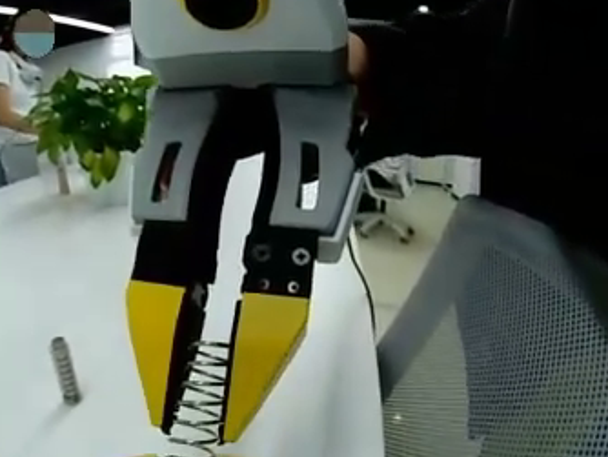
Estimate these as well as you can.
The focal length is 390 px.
Relative to the camera, the spot at (339, 164) sits at a depth of 5.1 in.
The range from the camera to the spot at (272, 13) is 4.4 in.
The 3D distance between the spot at (261, 390) and the spot at (255, 13) comes to 4.5 in.
